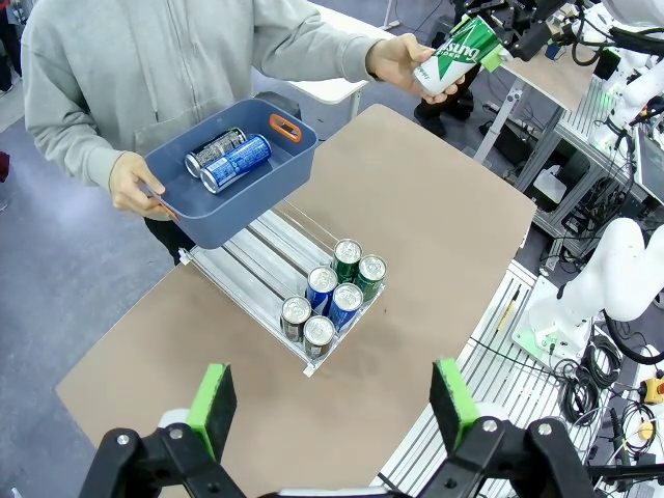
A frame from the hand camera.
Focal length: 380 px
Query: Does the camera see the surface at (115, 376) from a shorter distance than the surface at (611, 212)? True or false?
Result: true
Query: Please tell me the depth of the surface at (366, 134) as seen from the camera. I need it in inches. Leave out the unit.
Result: 41.1
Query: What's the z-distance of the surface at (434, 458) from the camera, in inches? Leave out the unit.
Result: 29.7
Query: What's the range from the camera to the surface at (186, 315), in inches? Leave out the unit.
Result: 28.6
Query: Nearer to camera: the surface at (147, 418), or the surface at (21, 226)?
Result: surface at (147, 418)
